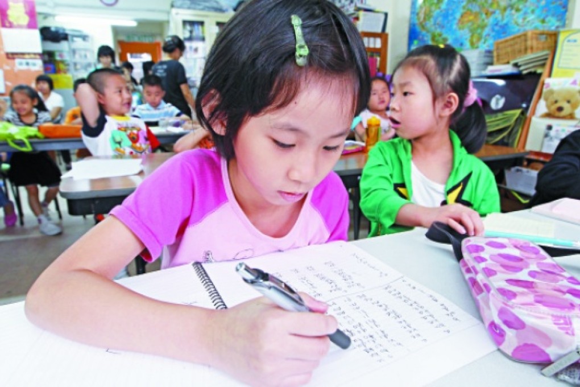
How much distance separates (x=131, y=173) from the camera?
1393 mm

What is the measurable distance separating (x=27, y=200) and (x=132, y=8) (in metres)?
5.05

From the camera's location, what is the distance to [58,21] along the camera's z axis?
7.02 m

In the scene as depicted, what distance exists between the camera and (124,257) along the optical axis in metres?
0.55

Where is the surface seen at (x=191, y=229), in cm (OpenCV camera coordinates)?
(-18, 6, 68)

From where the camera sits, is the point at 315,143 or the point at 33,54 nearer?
the point at 315,143

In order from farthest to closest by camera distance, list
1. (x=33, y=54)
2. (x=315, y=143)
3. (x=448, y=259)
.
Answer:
(x=33, y=54)
(x=448, y=259)
(x=315, y=143)

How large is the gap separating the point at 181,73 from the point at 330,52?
11.6ft

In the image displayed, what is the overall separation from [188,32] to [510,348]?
6.51m

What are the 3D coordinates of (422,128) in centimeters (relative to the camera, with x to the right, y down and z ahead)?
(40, -20, 114)

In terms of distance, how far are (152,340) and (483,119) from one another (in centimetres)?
127

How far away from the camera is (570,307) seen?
1.29 ft

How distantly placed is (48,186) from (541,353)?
10.4ft

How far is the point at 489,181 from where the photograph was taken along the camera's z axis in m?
1.11

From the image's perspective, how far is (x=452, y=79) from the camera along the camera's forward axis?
114 centimetres

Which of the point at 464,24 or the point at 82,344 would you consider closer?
the point at 82,344

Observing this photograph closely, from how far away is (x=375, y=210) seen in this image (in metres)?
1.06

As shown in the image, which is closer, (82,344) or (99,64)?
(82,344)

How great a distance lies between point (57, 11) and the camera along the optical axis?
6773mm

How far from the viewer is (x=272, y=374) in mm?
334

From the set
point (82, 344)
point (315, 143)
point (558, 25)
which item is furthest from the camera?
point (558, 25)

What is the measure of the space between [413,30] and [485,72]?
144cm

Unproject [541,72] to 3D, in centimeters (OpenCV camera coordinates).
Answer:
(154, -74, 229)
